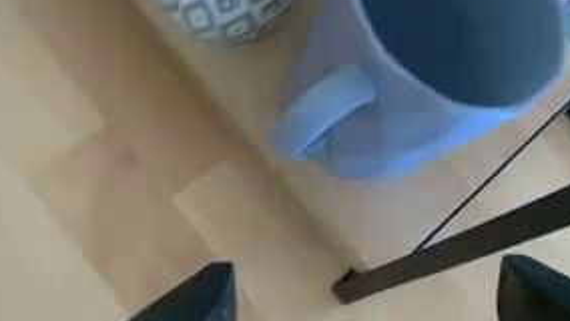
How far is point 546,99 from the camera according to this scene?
14.09 inches

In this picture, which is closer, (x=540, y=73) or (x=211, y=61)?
(x=540, y=73)

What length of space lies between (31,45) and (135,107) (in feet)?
0.191

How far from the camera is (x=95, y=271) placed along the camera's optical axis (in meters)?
0.297

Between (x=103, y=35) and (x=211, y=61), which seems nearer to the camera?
(x=211, y=61)

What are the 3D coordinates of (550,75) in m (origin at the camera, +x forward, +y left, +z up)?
(0.233, -0.095, 0.031)

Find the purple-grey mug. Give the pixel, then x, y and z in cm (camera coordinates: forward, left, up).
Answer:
[438, 35], at (28.1, -6.6, 5.4)

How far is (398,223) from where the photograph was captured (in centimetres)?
30.2

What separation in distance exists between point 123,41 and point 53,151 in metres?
0.070

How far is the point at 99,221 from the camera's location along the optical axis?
0.306 m

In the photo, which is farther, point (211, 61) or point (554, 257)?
point (554, 257)

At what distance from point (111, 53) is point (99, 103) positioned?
0.029 metres

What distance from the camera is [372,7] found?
0.272m

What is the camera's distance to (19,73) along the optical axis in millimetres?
321

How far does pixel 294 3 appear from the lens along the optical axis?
0.280 meters

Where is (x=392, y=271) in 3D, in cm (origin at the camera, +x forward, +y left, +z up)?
(27.5, -4.6, -4.7)

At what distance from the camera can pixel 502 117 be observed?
8.80 inches
